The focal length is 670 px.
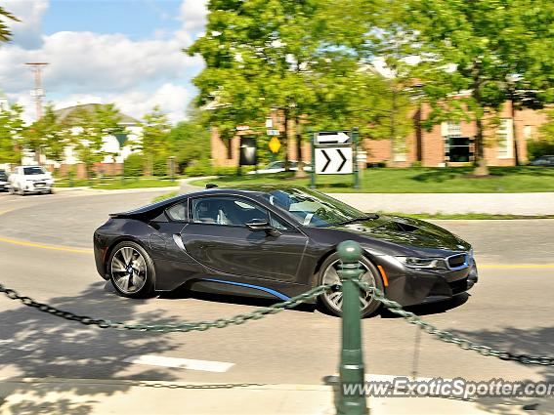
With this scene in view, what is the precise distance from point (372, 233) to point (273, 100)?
2099 cm

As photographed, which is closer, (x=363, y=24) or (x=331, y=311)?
(x=331, y=311)

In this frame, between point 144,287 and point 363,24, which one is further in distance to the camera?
point 363,24

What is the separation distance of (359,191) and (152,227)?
12.7m

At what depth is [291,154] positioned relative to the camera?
52.8 meters

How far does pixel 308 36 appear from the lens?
96.9 ft

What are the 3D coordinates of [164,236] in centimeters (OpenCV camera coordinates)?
(-138, 36, 823)

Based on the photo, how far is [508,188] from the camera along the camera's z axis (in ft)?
67.8

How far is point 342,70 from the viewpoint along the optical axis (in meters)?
29.5

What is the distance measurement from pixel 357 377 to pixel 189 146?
69.9 metres

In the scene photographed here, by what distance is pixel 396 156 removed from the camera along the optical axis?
4603 cm

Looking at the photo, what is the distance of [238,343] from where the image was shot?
6.46m

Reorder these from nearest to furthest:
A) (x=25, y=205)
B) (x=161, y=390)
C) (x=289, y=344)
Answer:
1. (x=161, y=390)
2. (x=289, y=344)
3. (x=25, y=205)

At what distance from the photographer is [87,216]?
2198 centimetres

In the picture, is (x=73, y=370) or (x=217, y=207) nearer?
(x=73, y=370)

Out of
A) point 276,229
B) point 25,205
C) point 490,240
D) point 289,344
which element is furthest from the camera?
point 25,205

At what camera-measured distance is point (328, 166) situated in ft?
69.4

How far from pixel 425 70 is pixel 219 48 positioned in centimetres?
1153

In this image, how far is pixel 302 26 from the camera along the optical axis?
96.5 ft

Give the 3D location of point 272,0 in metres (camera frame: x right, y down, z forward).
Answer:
(-0.21, -9.04, 29.39)

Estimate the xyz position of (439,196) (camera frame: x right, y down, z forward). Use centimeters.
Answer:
(437, -29, 1822)

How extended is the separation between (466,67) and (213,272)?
54.1 feet

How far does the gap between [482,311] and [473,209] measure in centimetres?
1086
